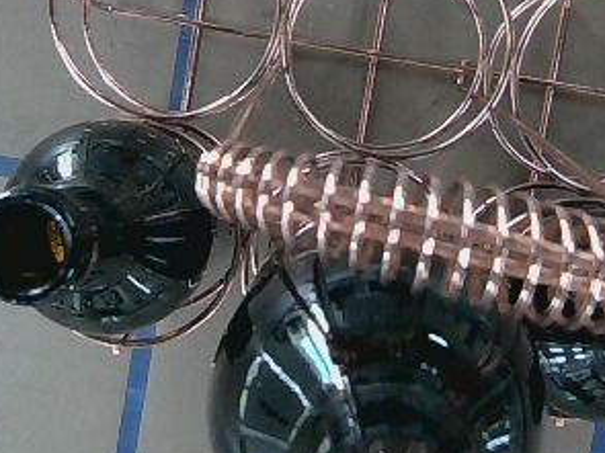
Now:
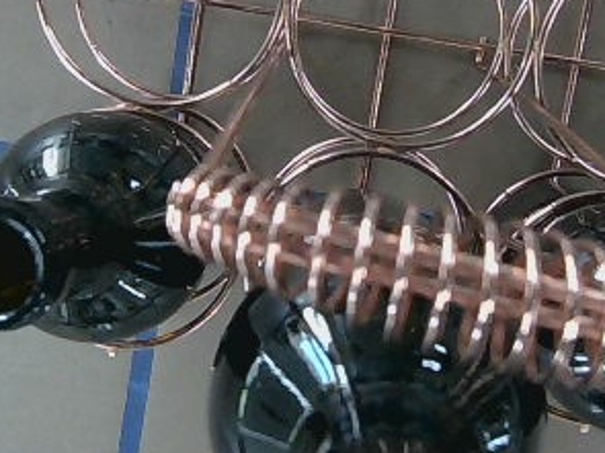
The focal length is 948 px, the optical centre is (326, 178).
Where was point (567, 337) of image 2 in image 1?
[530, 279]
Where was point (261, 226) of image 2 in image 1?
[276, 189]
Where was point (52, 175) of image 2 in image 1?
[67, 176]
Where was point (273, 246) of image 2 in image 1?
[287, 205]
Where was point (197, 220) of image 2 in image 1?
[222, 185]
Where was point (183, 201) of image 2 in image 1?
[210, 170]
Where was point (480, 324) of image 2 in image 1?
[459, 268]
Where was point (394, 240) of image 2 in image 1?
[388, 201]
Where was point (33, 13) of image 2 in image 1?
[43, 33]
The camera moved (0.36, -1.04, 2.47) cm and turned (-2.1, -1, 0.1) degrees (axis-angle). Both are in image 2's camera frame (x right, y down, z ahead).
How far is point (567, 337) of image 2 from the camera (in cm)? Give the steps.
Same point in image 1: (530, 279)
Lens distortion: small
With the camera's turn undone = (530, 279) rotated by (2.1, 1, -0.1) degrees = (547, 244)
Parallax in y = 244 − 337 = -93 px
Pixels from centre = 244 − 178 = 66 px
Depth = (focal length × move down − pixels from centre × move ahead) / parallax = (948 × (-1.04) − 66 × 2.47) / (-93) = (-985.92 − 163.02) / (-93) = -1148.94 / (-93) = 12.4 cm
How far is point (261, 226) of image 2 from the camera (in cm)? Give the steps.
Same point in image 1: (276, 189)
Lens distortion: small
With the camera's turn undone = (276, 189) rotated by (2.1, 1, -0.1) degrees = (293, 154)
Parallax in y = 154 − 226 = -72 px
Pixels from centre = 154 − 178 = -24 px
Depth = (focal length × move down − pixels from centre × move ahead) / parallax = (948 × (-1.04) − (-24) × 2.47) / (-72) = (-985.92 − (-59.28)) / (-72) = -926.64 / (-72) = 12.9 cm
